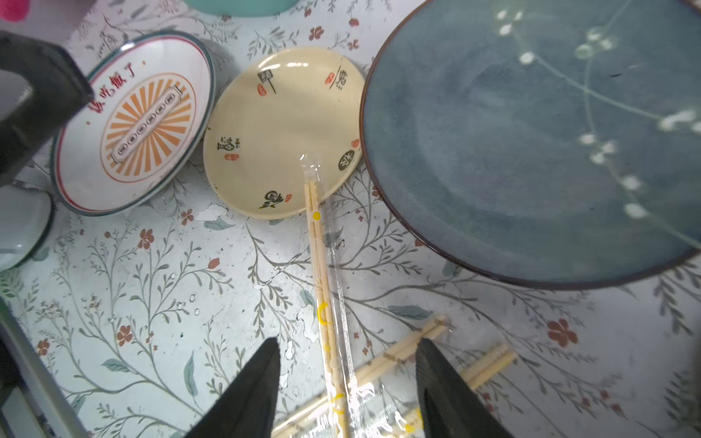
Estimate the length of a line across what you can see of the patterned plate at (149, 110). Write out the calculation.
Physical size ≈ 19.8 cm
Edges: (87, 215), (183, 33)
Size in pixels = sqrt((183 - 87)^2 + (215 - 33)^2) = 206 px
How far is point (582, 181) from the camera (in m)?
0.15
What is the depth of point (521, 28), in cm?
18.5
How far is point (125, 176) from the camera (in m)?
0.25
